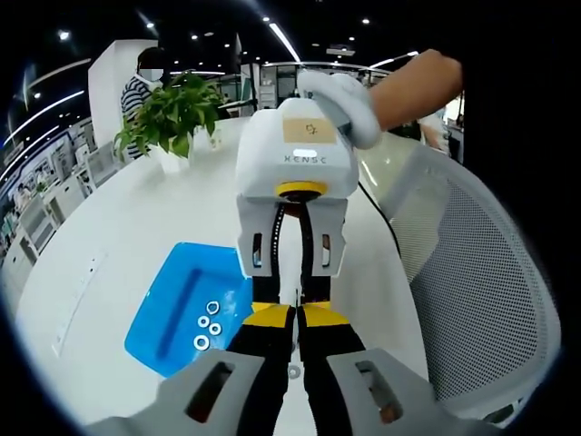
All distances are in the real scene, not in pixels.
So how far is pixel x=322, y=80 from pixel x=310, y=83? 0.7 centimeters
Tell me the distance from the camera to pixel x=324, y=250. 14.9 centimeters
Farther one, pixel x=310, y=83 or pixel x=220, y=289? pixel x=220, y=289
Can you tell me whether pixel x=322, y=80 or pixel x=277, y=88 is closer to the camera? pixel x=322, y=80
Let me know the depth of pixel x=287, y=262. 27.3 centimeters
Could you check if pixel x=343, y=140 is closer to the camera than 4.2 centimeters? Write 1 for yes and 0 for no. 0
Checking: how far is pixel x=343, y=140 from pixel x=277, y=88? 660.0 centimeters
